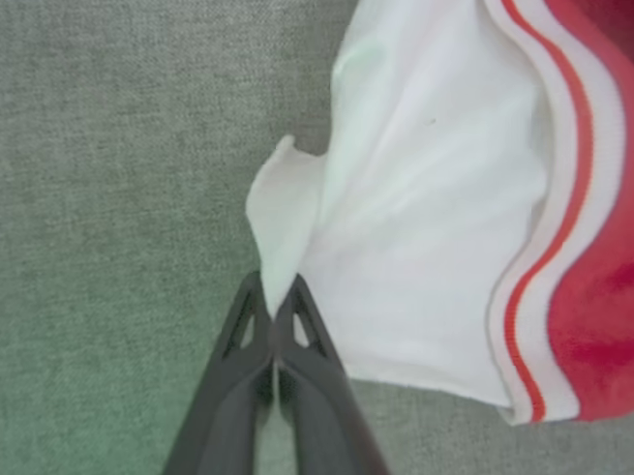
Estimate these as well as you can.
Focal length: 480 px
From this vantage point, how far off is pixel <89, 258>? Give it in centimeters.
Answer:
11.2
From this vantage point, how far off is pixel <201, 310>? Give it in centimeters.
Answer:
11.8
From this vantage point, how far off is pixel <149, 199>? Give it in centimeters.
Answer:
11.4
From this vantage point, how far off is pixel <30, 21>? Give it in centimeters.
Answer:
10.8
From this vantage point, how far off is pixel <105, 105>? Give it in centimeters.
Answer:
11.2
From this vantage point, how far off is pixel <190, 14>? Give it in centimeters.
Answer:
11.5
